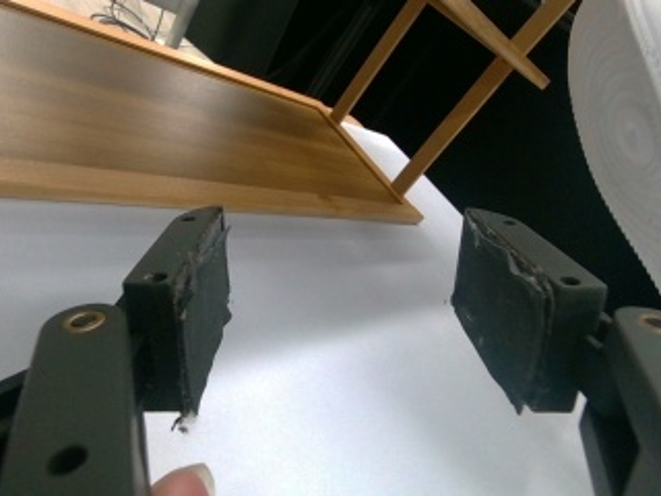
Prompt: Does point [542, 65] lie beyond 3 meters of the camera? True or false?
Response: false

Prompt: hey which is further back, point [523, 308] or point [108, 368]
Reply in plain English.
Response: That's point [523, 308].

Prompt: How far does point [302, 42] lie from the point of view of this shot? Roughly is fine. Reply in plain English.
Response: Roughly 1.73 meters.

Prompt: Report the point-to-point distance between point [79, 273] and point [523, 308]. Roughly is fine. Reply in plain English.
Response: It comes to 0.19 meters.

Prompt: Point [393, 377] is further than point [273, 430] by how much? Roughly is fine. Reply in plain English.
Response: That's about 0.08 meters.

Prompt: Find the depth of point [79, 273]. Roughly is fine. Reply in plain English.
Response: Roughly 0.20 meters from the viewpoint.

